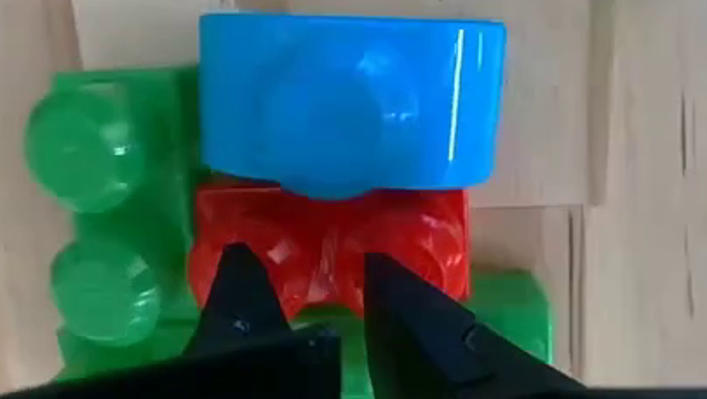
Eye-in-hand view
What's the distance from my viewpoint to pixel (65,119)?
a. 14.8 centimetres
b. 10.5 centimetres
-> b. 10.5 centimetres
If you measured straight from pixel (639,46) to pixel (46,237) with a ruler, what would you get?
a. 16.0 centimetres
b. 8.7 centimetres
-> a. 16.0 centimetres
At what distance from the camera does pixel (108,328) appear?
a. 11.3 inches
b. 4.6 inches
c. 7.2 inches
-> b. 4.6 inches
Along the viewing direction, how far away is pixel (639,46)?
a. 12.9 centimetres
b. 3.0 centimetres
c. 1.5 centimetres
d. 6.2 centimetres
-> a. 12.9 centimetres
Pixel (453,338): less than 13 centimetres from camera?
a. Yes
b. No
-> a. Yes
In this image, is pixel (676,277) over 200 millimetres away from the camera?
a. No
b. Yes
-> a. No
